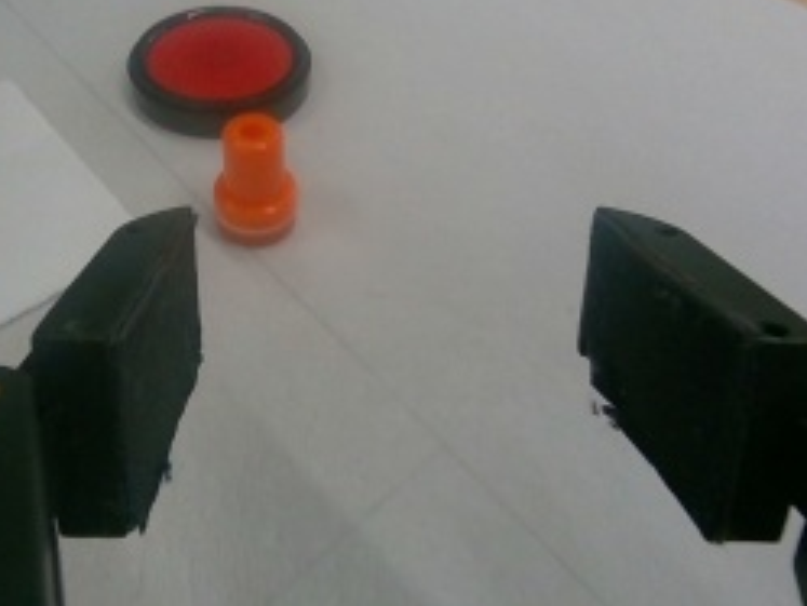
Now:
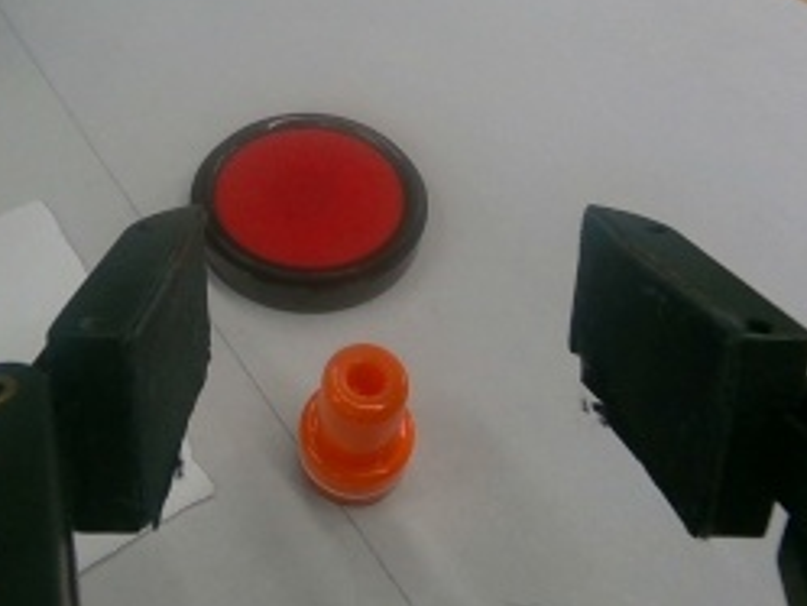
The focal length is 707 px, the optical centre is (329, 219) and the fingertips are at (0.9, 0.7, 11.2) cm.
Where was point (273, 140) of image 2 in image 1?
[194, 26]
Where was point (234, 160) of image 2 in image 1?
[162, 40]
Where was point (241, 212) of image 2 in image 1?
[168, 70]
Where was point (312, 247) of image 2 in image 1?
[223, 89]
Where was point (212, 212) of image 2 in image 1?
[143, 70]
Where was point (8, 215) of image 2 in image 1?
out of view
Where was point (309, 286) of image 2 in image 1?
[220, 112]
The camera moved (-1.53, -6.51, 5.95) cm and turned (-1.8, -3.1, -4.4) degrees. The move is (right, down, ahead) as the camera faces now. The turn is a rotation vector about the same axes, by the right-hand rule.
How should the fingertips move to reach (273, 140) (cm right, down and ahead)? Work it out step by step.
Match in image 1: (194, 26)
Lens distortion: small
With the camera's turn undone = (194, 26) rotated by (1.8, 3.1, 4.4) degrees = (248, -5)
Disparity in y = -5 - 140 = -145 px
Pixels from centre = -5 - 219 = -224 px
Depth = (focal length * move down - pixels from centre * move ahead) / disparity = (707 * (-6.51) - (-224) * 5.95) / (-145) = (-4602.57 - (-1332.8)) / (-145) = -3269.77 / (-145) = 22.6 cm
Right of the camera = (x - centre x) * depth / focal length = (273 - 329) * 22.6 / 707 = -1.8 cm
Down from the camera = (y - centre y) * depth / focal length = (140 - 219) * 22.6 / 707 = -2.5 cm
Offset = (right, down, depth) - fingertips = (-1.8, -2.5, 22.6) - (0.9, 0.7, 11.2) = (-2.7, -3.2, 11.4) cm
Between the fingers? no
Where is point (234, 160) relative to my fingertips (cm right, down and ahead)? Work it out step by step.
Match in image 1: (162, 40)
Lens distortion: small
With the camera's turn undone = (162, 40) rotated by (1.8, 3.1, 4.4) degrees = (216, 7)
Disparity in y = 7 - 160 = -153 px
Pixels from centre = 7 - 219 = -212 px
Depth = (focal length * move down - pixels from centre * move ahead) / disparity = (707 * (-6.51) - (-212) * 5.95) / (-153) = (-4602.57 - (-1261.4)) / (-153) = -3341.17 / (-153) = 21.8 cm
Right of the camera = (x - centre x) * depth / focal length = (234 - 329) * 21.8 / 707 = -2.9 cm
Down from the camera = (y - centre y) * depth / focal length = (160 - 219) * 21.8 / 707 = -1.8 cm
Offset = (right, down, depth) - fingertips = (-2.9, -1.8, 21.8) - (0.9, 0.7, 11.2) = (-3.8, -2.5, 10.6) cm
Between the fingers? no
